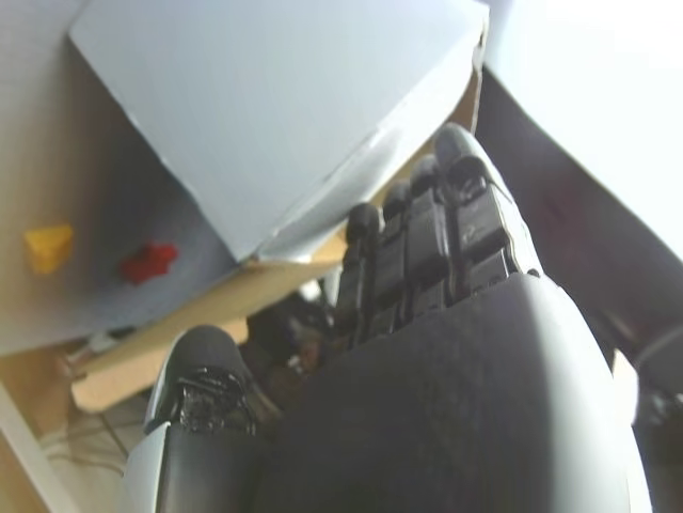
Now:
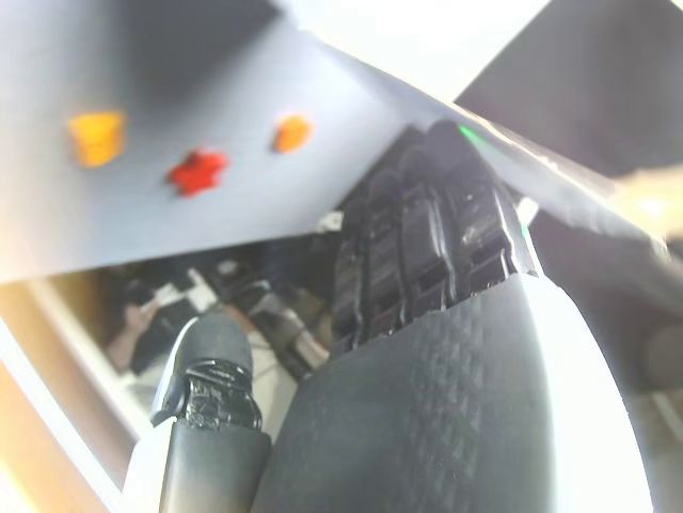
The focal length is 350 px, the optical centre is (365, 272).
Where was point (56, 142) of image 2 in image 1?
[9, 251]
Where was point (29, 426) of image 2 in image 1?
out of view
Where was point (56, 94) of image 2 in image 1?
[15, 216]
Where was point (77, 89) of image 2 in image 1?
[37, 210]
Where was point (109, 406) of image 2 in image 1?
[25, 487]
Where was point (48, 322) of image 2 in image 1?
out of view
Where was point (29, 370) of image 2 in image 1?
out of view
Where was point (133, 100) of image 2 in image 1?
[92, 214]
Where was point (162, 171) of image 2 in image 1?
[115, 264]
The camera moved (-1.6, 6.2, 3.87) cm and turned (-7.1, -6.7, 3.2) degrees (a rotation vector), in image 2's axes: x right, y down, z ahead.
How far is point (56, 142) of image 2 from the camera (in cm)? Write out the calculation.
Match in image 1: (9, 251)
Lens distortion: too large to triangulate
Depth: about 26.4 cm
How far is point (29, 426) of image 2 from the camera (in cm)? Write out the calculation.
Match in image 1: out of view, so can't triangulate
Depth: about 44.4 cm
